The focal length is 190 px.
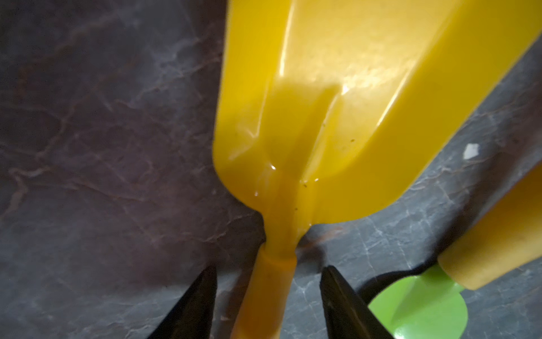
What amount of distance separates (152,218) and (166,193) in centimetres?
1.4

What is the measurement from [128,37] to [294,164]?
2.62 inches

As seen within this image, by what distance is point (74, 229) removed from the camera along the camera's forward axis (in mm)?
81

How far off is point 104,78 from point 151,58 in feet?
0.057

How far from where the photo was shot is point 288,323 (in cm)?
11.4

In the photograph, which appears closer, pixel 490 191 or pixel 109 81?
pixel 109 81

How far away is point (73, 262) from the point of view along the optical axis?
87 millimetres

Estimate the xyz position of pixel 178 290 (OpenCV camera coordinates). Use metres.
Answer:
(-0.046, 0.059, 0.098)

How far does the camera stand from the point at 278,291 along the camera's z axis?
0.077 meters

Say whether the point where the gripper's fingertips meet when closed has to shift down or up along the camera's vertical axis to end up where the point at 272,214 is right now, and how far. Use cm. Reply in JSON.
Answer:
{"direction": "up", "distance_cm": 3.3}

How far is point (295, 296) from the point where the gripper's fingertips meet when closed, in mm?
24

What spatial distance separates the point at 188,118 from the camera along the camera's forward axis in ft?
0.228

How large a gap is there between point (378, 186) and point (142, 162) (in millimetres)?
90

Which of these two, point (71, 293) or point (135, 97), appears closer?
point (135, 97)

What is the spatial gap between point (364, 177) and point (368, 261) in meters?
0.054

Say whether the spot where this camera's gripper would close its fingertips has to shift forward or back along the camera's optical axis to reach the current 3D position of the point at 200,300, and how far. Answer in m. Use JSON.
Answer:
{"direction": "back", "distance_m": 0.021}

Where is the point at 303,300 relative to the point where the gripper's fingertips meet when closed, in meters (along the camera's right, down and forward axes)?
(0.020, 0.019, 0.012)

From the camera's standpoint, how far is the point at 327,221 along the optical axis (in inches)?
3.19

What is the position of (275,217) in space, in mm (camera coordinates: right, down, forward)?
(3, 19, 77)

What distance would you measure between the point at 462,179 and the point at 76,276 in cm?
18.6

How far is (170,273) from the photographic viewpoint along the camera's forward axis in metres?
0.094

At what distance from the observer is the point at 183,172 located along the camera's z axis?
0.250 feet

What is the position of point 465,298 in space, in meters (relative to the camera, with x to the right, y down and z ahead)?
(0.123, 0.076, 0.119)

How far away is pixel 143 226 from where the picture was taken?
0.083 metres
